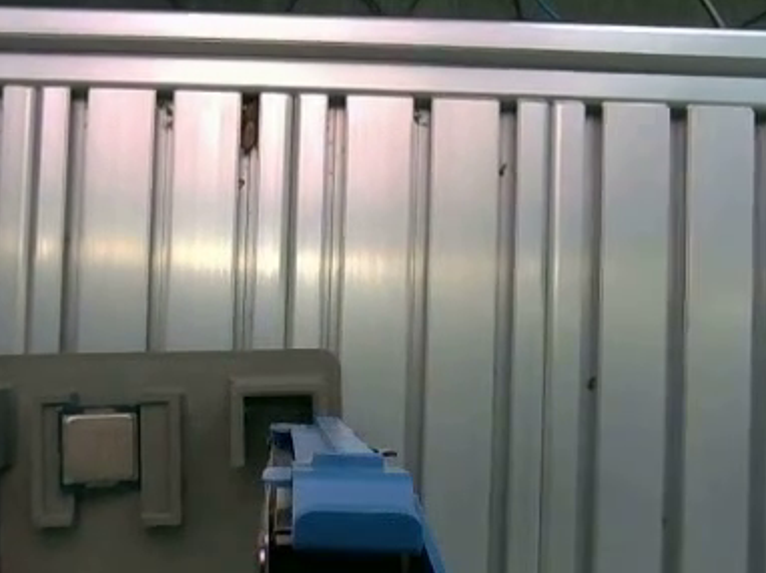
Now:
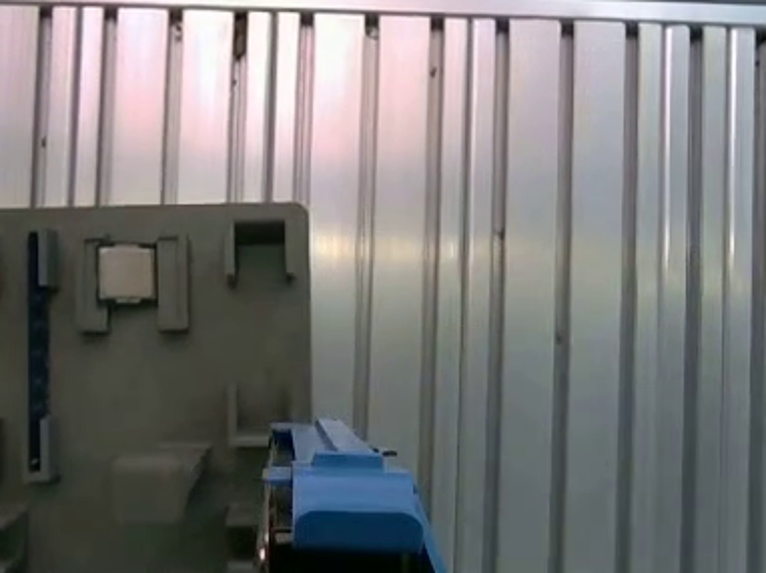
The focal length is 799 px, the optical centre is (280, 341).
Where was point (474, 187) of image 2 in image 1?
[557, 324]
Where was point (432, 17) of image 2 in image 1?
[501, 99]
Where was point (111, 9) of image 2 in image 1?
[79, 88]
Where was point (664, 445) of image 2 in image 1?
out of view
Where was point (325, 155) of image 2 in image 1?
[362, 276]
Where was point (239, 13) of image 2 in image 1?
[248, 93]
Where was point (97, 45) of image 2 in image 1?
[61, 135]
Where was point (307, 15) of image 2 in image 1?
[338, 96]
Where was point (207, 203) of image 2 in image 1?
[206, 349]
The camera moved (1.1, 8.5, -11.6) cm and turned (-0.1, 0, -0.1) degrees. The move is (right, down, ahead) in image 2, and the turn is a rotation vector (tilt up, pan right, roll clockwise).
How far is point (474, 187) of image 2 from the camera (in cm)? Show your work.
Match in image 1: (557, 324)
Lens distortion: small
Without the rotation = (557, 324) rotated by (0.1, 0, 0.1) degrees = (557, 323)
Parallax in y = 323 - 187 = 136 px
Pixels from centre = 323 - 341 = -18 px
Depth = (focal length · move down - pixels from centre · move ahead) / parallax = (799 · 8.5 - (-18) · (-11.6)) / 136 = (6791.5 - 208.8) / 136 = 6582.7 / 136 = 48.4 cm
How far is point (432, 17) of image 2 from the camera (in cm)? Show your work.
Match in image 1: (501, 99)
Lens distortion: small
Without the rotation = (501, 99) rotated by (0.1, 0, 0.1) degrees = (502, 98)
Parallax in y = 98 - 17 = 81 px
Pixels from centre = 98 - 341 = -243 px
Depth = (focal length · move down - pixels from centre · move ahead) / parallax = (799 · 8.5 - (-243) · (-11.6)) / 81 = (6791.5 - 2818.8) / 81 = 3972.7 / 81 = 49.0 cm
